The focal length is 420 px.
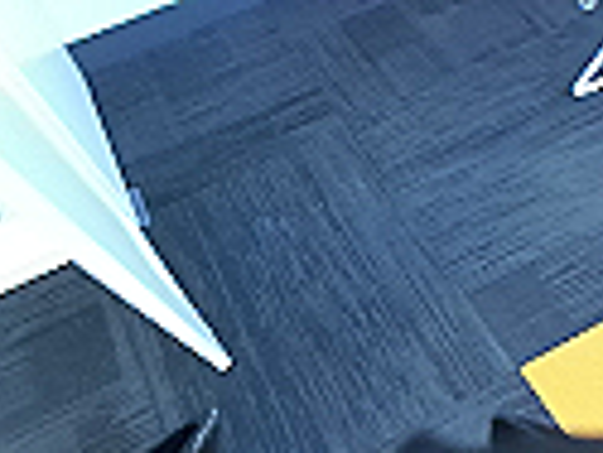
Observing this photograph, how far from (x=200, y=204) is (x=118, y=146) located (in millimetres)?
285

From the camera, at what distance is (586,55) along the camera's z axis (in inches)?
44.86

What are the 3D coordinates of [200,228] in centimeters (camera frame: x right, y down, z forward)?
(-22.8, 0.5, 94.1)

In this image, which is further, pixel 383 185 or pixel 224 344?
pixel 383 185

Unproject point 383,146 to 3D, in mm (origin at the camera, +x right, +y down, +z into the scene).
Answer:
(197, -192, 1026)

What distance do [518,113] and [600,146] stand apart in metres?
0.20

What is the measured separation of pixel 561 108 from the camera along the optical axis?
1062mm

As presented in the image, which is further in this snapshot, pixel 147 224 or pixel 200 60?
pixel 200 60

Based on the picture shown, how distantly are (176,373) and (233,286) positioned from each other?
7.98 inches

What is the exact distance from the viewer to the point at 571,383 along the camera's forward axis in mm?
789

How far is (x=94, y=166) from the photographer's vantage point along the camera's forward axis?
69.2 cm

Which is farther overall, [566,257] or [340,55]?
[340,55]

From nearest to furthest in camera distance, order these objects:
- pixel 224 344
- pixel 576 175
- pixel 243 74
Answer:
1. pixel 224 344
2. pixel 576 175
3. pixel 243 74

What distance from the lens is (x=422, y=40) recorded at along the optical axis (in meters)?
1.19

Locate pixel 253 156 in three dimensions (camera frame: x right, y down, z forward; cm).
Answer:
(-11.8, -17.0, 102.4)

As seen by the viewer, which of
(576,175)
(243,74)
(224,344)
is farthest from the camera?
(243,74)

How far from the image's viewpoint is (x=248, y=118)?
107.6 cm

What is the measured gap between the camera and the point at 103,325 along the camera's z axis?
854 millimetres

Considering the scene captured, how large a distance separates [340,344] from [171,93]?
783mm

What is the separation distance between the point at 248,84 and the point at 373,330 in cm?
71.5

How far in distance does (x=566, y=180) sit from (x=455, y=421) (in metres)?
0.59

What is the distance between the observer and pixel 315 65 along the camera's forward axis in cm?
115.1

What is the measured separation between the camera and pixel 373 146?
102.7cm
